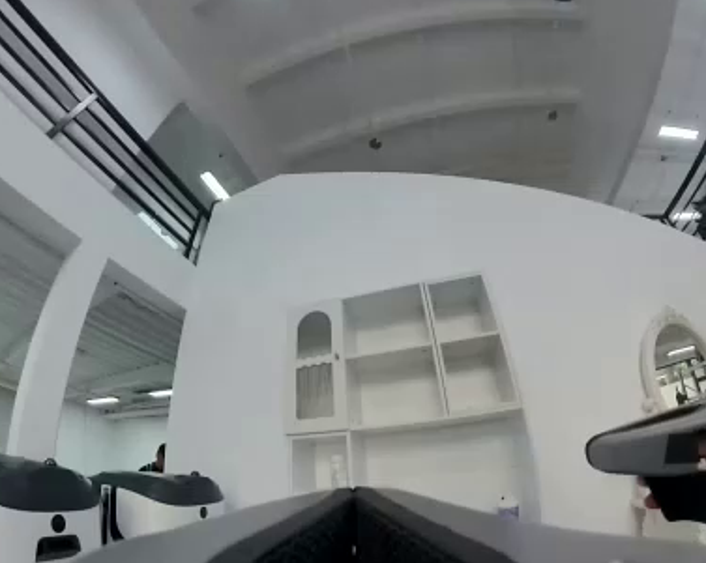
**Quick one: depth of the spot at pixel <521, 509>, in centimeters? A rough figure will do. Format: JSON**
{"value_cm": 81}

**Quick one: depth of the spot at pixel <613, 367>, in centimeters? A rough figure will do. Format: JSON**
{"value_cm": 100}

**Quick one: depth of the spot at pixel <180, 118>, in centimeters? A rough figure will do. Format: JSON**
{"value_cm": 339}

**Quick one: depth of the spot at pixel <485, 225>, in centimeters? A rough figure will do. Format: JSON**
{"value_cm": 174}

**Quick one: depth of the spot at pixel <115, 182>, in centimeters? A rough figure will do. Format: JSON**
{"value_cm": 201}

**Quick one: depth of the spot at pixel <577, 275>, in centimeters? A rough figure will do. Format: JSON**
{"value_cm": 134}

